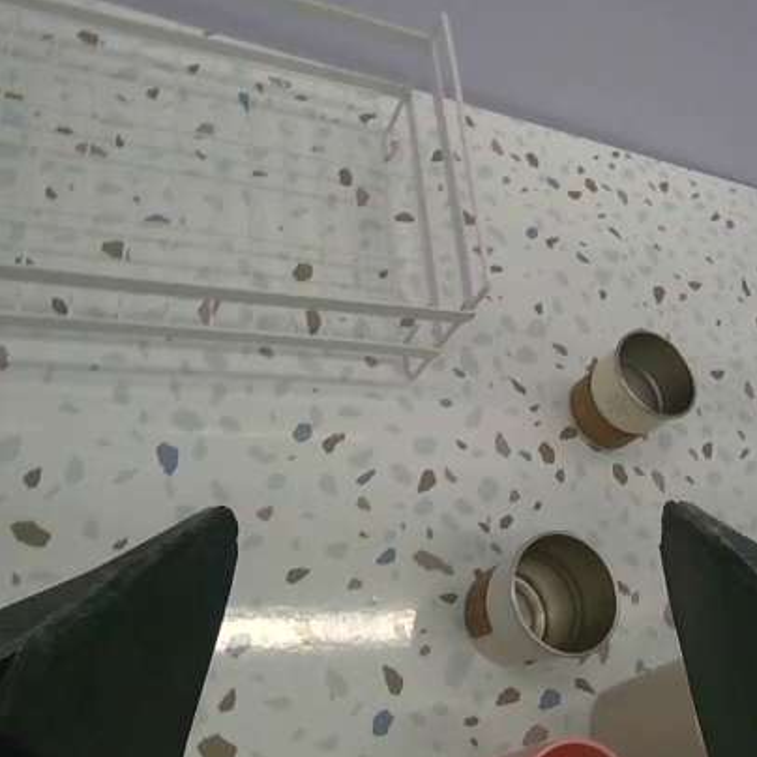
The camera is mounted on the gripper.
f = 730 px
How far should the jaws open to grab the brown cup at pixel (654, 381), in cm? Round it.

7

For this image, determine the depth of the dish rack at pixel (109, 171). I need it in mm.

530

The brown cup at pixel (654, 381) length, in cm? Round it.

10

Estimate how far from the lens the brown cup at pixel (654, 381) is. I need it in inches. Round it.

24

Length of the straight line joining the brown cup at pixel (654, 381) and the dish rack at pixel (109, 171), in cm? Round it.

45

